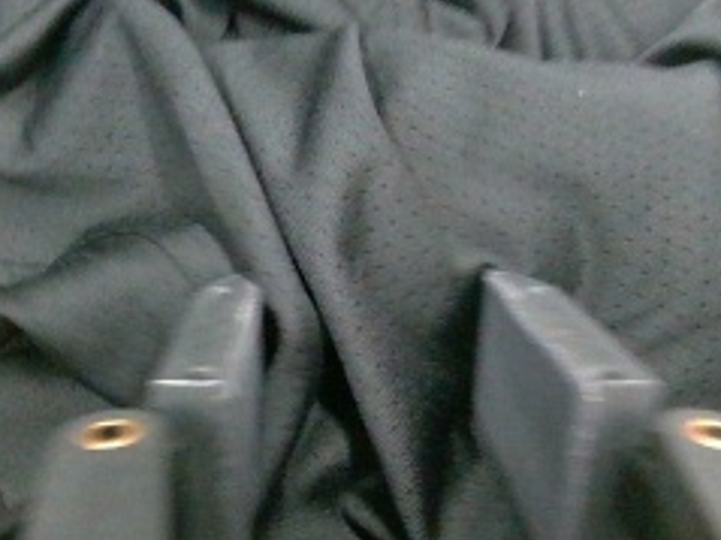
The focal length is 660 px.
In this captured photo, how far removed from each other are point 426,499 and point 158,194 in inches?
2.61

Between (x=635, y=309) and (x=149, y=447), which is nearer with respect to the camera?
(x=149, y=447)

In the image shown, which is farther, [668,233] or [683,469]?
[668,233]

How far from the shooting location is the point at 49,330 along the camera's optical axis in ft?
0.32

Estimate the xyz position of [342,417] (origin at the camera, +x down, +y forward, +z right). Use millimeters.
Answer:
(24, 106, -3)

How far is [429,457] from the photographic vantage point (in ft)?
0.32

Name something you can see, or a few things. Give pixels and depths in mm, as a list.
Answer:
- shirt (520, 158): 104 mm

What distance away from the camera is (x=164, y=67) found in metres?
0.11

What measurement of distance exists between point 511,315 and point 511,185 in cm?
2.7

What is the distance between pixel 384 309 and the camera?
9.8cm

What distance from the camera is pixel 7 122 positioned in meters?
0.12

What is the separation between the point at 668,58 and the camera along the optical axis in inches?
5.47

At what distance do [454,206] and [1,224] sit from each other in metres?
0.08

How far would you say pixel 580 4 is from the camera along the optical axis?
14.9 cm

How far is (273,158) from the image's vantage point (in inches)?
4.09

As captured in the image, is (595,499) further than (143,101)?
No

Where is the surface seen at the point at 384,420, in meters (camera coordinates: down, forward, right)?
(0.022, 0.096, 0.003)

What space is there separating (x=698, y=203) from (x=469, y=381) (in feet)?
0.14
